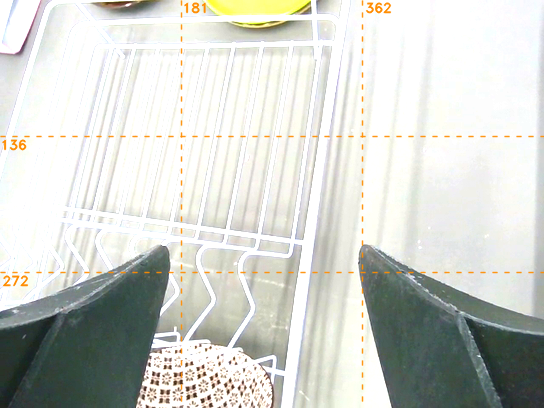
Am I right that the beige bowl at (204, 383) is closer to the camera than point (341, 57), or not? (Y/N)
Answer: Y
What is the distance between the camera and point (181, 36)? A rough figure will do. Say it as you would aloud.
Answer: thirty-eight centimetres
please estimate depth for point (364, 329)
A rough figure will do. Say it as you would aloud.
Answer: twenty-nine centimetres
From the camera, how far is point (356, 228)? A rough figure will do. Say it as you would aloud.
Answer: thirty-one centimetres
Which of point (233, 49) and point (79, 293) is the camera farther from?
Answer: point (233, 49)
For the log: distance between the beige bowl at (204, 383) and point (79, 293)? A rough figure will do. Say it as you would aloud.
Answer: twenty-two centimetres
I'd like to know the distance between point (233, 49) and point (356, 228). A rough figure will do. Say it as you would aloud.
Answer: twenty-three centimetres
